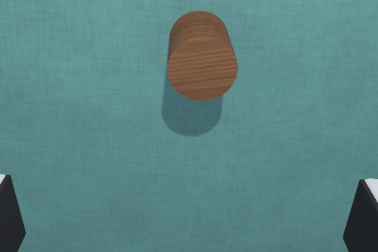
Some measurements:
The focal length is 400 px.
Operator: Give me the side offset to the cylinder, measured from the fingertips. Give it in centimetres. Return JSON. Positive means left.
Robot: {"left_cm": -1.0}
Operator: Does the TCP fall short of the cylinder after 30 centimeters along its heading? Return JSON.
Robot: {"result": false}
